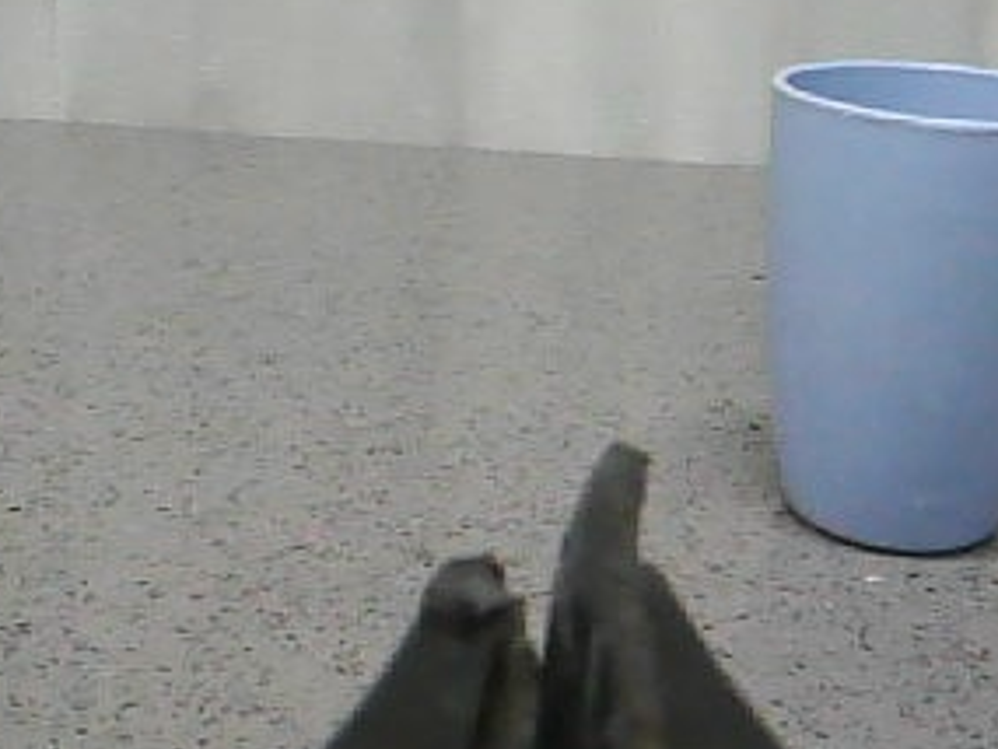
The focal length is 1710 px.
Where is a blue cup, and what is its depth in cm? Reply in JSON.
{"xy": [933, 194], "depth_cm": 36.7}
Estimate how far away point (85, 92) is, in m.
0.79
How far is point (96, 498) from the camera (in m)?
0.41
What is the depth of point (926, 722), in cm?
33.4
